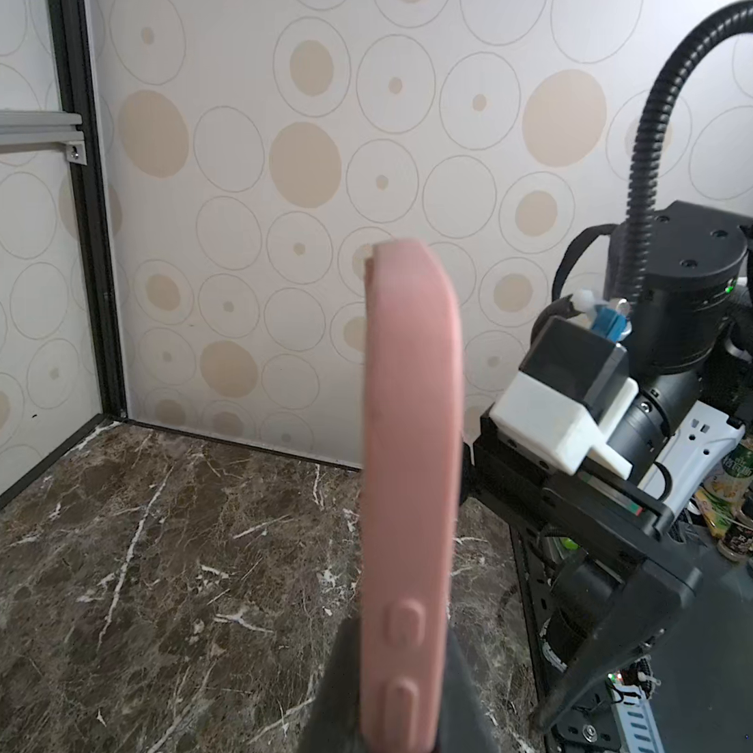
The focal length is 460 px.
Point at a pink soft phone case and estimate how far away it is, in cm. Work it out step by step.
Pixel: (413, 323)
Edge pixels: (360, 502), (457, 504)
Size in the image = √((457 - 360)² + (504 - 502)²) = 97 px
True size ≈ 1.2 cm
Distance = focal length × true size / size in the image = 460 × 1.2 / 97 = 5.7 cm
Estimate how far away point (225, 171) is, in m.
0.67
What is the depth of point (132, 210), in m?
0.71
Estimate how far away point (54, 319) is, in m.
0.69
